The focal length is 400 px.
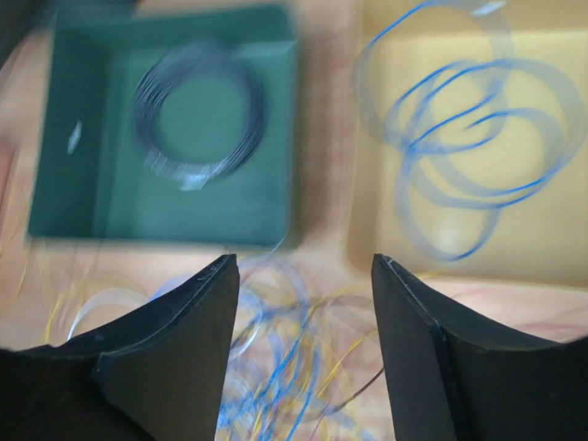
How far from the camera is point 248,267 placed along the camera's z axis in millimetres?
324

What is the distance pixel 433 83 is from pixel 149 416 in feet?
1.01

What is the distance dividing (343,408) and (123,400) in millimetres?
268

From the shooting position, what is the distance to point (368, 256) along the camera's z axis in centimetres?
30.3

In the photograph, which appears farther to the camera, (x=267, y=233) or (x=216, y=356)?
(x=267, y=233)

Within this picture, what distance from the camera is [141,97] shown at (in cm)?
35.4

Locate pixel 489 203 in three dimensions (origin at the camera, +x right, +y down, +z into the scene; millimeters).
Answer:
(144, -12, 286)

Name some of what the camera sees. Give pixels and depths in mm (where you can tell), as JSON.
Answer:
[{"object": "green tray", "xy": [84, 184], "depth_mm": 344}, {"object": "dark coil", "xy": [198, 115], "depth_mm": 350}, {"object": "blue cable", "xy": [470, 138]}]

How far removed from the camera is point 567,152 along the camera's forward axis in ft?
0.91

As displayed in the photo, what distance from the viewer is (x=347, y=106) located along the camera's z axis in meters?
0.32

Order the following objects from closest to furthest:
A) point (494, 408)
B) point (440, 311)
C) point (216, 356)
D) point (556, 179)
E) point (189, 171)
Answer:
point (494, 408), point (440, 311), point (216, 356), point (556, 179), point (189, 171)

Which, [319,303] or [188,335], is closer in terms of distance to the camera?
[188,335]

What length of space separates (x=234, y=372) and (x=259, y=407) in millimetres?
32

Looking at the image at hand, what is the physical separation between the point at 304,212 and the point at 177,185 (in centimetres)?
11.6

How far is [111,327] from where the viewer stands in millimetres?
84

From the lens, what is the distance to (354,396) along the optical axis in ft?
0.96

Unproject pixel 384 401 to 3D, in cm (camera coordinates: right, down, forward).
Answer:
(6.6, 13.3, 28.8)

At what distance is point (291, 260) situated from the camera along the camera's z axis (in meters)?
0.32
